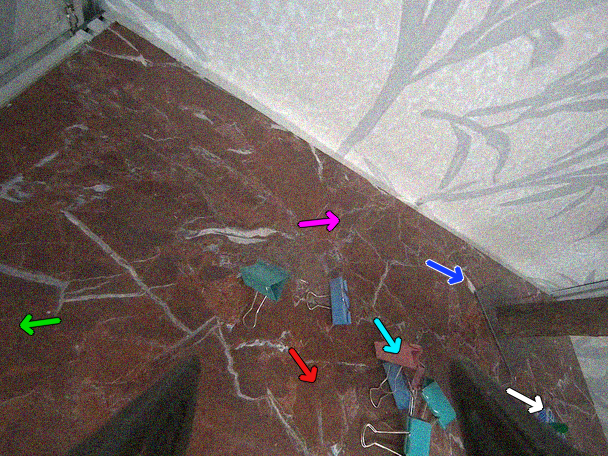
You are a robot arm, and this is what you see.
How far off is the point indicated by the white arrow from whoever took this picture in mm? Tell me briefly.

Around 435 millimeters.

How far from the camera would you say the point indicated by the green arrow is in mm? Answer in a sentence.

The camera is 190 millimeters from the point indicated by the green arrow.

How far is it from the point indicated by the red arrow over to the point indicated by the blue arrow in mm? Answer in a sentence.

The distance is about 367 millimeters.

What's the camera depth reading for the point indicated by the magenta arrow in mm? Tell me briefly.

Around 375 millimeters.

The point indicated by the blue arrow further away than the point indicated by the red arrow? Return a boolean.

True

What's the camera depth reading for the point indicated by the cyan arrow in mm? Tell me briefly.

296 millimeters.

